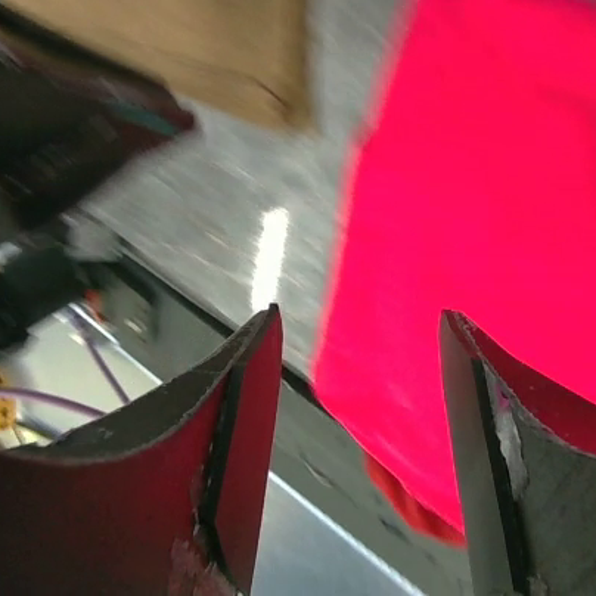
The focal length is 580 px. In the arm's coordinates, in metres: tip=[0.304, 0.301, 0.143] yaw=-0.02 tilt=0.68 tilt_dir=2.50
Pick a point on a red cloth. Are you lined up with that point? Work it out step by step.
Red cloth: pixel (592, 182)
Where the gripper would land if it went straight down: (500, 198)
Gap right in the picture ≈ 0.032 m
Gap up in the picture ≈ 0.014 m
Picture right, in the arm's axes = (cos(yaw), sin(yaw)) = (cos(-0.02), sin(-0.02)) = (1.000, -0.020)
Picture up, in the arm's axes = (-sin(yaw), cos(yaw)) = (0.020, 1.000)
Move = gap right × picture right + gap up × picture up = 0.032 × (1.000, -0.020) + 0.014 × (0.020, 1.000) = (0.032, 0.013) m
Target = tip + move = (0.304, 0.301) + (0.032, 0.013) = (0.336, 0.314) m
Distance to move = √(0.032² + 0.013²) = 0.035 m
Lined up (within 0.02 m)? 0.035 ≥ 0.02, so no
